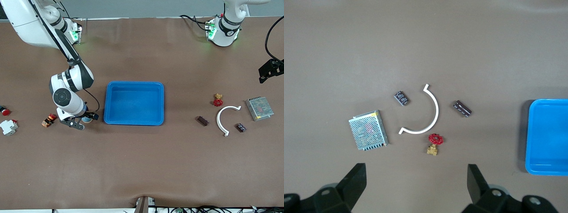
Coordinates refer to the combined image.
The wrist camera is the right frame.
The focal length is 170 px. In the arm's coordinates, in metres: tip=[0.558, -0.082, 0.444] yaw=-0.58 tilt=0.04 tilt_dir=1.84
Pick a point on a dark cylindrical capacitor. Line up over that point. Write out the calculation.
Dark cylindrical capacitor: at (462, 108)
Going straight down, the gripper lands at: (428, 118)
Error right in the image ~ 0.116 m
Error up in the image ~ 0.034 m
Image right, in the arm's axes = (cos(yaw), sin(yaw)) = (cos(-0.58), sin(-0.58)) = (0.836, -0.548)
Image up, in the arm's axes = (-sin(yaw), cos(yaw)) = (0.548, 0.836)
Move = error right * image right + error up * image up = 0.116 * (0.836, -0.548) + 0.034 * (0.548, 0.836) = (0.116, -0.035) m
Target = tip + move = (0.558, -0.082) + (0.116, -0.035) = (0.674, -0.117) m
Length of the move = sqrt(0.116**2 + (-0.035)**2) = 0.121 m
Lined up already (within 0.02 m)? 0.121 >= 0.02, so no
